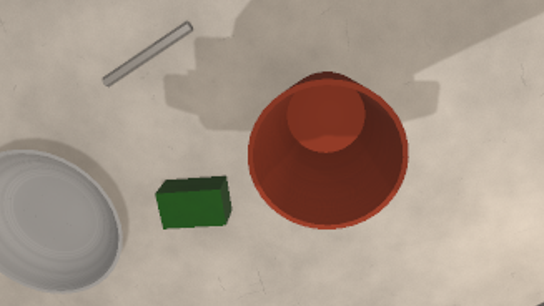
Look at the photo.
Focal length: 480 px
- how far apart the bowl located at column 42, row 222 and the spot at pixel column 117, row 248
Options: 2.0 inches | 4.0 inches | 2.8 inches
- 2.8 inches
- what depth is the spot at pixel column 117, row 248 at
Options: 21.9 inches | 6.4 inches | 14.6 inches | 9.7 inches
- 14.6 inches
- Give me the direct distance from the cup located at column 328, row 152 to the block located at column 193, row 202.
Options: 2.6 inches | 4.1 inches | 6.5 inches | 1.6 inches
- 4.1 inches
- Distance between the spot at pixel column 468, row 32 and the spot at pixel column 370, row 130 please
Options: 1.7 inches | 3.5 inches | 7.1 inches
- 3.5 inches
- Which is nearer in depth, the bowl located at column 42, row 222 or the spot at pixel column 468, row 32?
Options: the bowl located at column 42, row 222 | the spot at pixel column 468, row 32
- the spot at pixel column 468, row 32
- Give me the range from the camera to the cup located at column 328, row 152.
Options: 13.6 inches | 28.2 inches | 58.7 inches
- 13.6 inches
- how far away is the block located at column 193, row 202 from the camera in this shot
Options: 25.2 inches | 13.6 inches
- 13.6 inches
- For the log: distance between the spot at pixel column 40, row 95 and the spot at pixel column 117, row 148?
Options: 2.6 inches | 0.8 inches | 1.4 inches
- 2.6 inches
